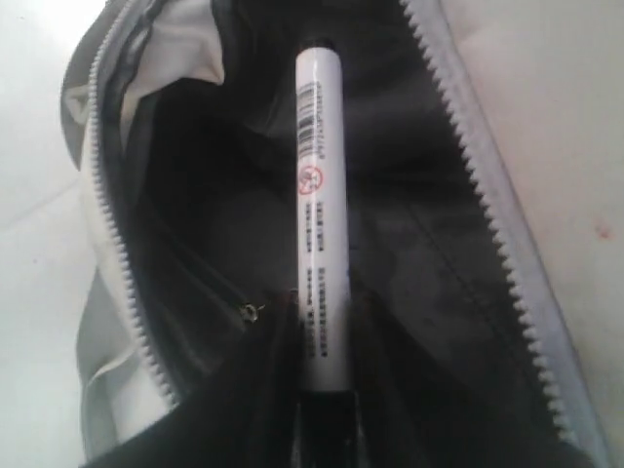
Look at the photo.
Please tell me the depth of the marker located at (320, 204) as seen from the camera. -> The camera is 11.2 cm from the marker located at (320, 204).
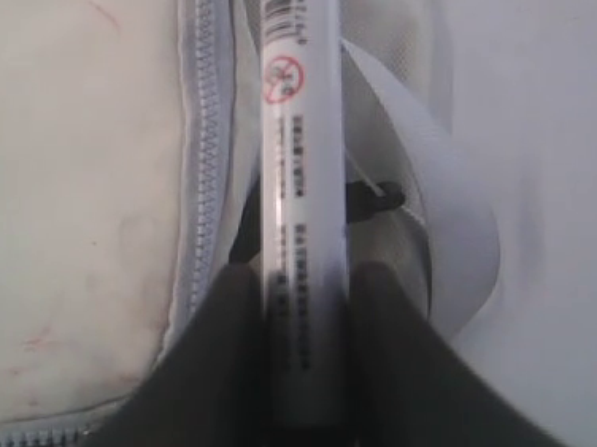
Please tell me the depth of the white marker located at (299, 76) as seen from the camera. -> The camera is 11.4 cm from the white marker located at (299, 76).
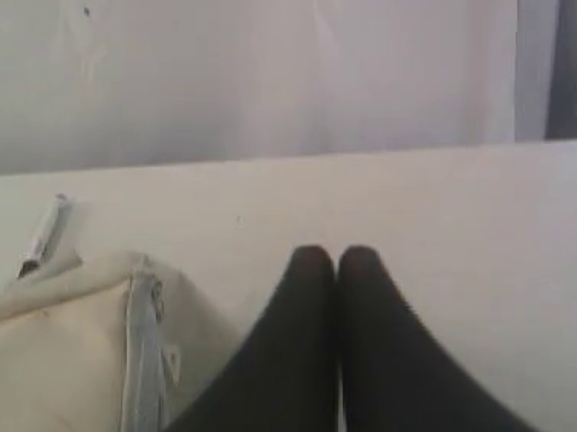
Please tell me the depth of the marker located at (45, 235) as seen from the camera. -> The camera is 68.7 cm from the marker located at (45, 235).
